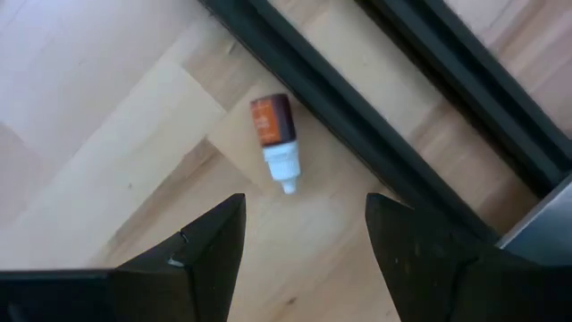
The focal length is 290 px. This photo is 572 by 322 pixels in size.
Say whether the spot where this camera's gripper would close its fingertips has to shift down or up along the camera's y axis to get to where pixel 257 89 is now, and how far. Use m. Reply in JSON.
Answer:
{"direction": "up", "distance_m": 0.054}

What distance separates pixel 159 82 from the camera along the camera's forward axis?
0.151 m

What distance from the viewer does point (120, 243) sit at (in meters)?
0.164

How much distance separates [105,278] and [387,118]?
14.1 cm

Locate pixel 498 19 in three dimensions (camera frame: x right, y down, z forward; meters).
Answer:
(0.106, -0.069, 0.143)

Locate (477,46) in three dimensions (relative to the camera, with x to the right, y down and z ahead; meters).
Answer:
(0.089, -0.051, 0.133)

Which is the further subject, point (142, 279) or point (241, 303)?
point (241, 303)

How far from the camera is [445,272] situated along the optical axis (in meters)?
0.065

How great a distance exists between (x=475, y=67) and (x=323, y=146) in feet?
0.263

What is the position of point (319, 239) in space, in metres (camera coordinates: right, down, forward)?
(0.020, 0.045, 0.162)

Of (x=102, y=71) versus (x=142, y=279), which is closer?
(x=142, y=279)

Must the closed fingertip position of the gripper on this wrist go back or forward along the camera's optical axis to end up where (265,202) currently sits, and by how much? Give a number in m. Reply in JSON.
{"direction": "forward", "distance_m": 0.051}

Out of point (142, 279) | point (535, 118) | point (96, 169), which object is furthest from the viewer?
point (96, 169)

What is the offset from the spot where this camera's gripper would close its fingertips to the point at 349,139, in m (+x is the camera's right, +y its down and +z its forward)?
(0.021, -0.028, 0.030)

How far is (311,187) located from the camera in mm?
158

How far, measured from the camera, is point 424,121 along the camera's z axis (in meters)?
0.149

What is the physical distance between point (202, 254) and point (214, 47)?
0.386 ft

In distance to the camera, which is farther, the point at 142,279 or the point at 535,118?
the point at 535,118

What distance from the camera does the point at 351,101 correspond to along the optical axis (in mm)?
136

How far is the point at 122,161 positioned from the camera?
157mm

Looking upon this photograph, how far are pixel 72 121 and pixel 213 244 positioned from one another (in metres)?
0.136

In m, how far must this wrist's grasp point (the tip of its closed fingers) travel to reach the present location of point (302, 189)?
0.050

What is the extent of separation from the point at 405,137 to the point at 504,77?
5.1 centimetres

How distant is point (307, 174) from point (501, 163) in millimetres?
102

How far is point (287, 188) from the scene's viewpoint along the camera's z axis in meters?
0.148

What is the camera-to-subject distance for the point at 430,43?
0.132 m

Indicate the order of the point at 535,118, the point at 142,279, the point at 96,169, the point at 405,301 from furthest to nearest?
1. the point at 96,169
2. the point at 535,118
3. the point at 405,301
4. the point at 142,279
